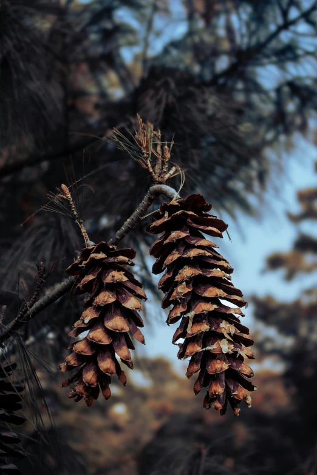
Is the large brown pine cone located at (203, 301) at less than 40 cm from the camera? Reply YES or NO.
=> NO.
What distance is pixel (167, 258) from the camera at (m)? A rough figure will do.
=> Approximately 0.48 m.
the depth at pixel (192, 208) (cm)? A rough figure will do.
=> Approximately 51 cm.
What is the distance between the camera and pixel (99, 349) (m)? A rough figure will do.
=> Approximately 0.47 m.
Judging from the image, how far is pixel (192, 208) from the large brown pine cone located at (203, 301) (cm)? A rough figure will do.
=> Approximately 8 cm.
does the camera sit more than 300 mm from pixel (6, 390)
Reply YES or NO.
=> YES.
